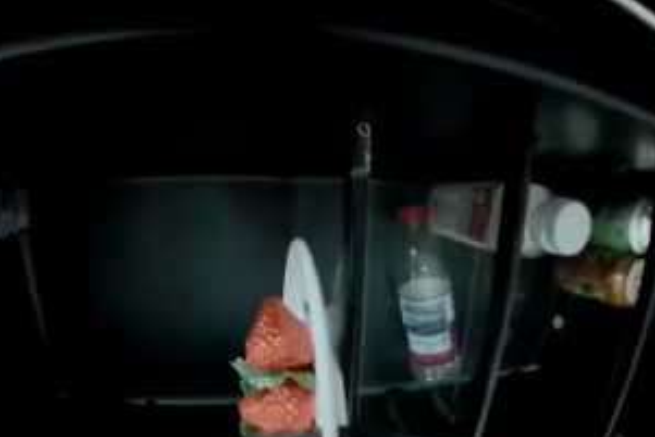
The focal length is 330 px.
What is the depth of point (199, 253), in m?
0.34
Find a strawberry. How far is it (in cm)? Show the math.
Location: (277, 342)
Edges: (278, 296), (278, 372)
Size in pixels = 372 − 296 = 76 px
Real size ≈ 3.6 cm
Depth = focal length × real size / size in pixels = 330 × 3.6 / 76 = 15.6 cm
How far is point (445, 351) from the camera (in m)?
0.39
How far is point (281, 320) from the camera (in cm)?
14.9
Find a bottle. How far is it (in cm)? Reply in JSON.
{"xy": [425, 314], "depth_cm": 37.6}
